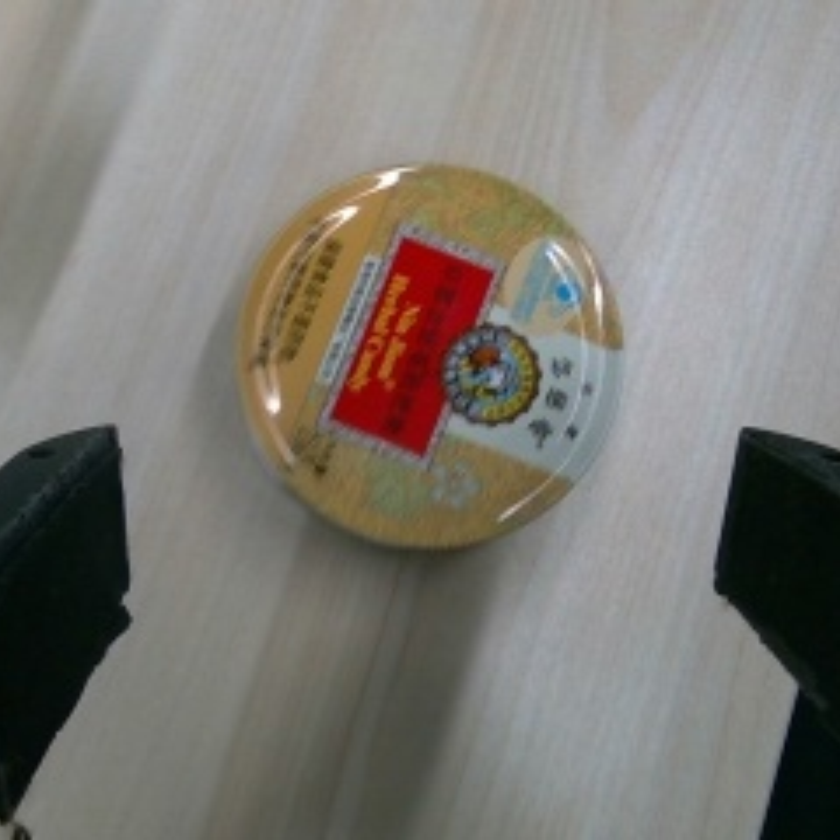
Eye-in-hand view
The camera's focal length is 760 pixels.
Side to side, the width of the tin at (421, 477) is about 7 cm.
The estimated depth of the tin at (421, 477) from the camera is 13 cm.
